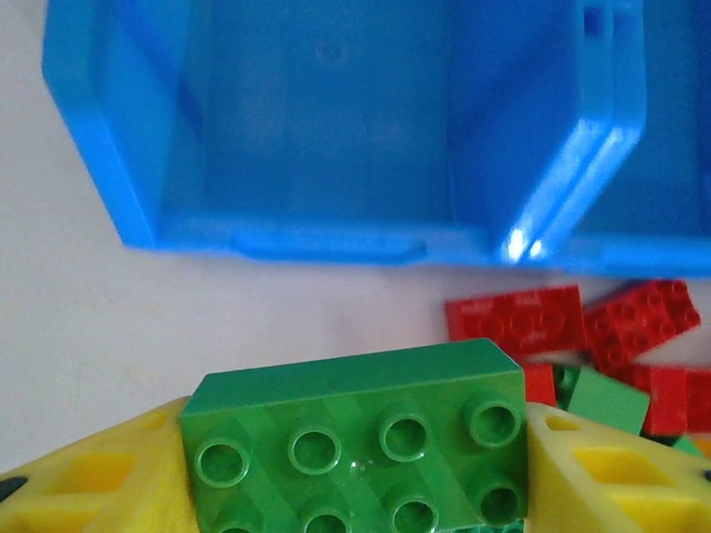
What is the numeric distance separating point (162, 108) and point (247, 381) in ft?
0.407

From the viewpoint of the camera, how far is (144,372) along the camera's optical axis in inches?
8.17

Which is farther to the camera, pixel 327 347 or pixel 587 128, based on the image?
pixel 327 347

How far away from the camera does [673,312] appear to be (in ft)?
0.739

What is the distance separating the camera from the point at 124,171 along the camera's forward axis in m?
0.132

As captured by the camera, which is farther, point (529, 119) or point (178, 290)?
point (178, 290)

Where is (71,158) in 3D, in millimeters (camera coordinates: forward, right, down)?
(211, -139, -53)

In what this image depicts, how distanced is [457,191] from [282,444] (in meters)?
0.167

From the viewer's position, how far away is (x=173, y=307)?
212mm

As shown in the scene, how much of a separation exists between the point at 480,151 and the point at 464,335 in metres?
0.085

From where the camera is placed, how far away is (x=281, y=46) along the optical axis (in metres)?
0.226

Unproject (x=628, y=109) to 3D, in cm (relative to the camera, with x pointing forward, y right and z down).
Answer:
(12.5, 7.9, -4.5)

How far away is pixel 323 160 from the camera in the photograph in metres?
0.224

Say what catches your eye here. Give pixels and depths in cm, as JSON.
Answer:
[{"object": "blue containers", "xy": [300, 239], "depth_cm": 16.8}, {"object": "green lego", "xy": [356, 428], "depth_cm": 7.7}]

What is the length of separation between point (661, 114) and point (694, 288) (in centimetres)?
10.2

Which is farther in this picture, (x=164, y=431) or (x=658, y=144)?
(x=658, y=144)

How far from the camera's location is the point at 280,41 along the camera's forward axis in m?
0.226

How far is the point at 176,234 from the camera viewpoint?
0.161 m
